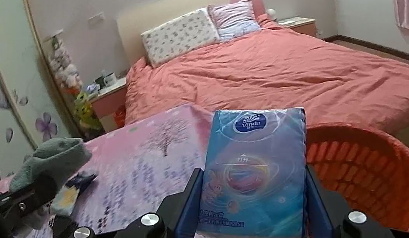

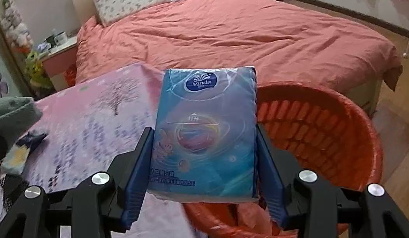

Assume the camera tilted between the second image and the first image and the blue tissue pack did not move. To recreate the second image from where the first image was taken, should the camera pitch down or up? down
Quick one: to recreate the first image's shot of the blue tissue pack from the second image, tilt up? yes
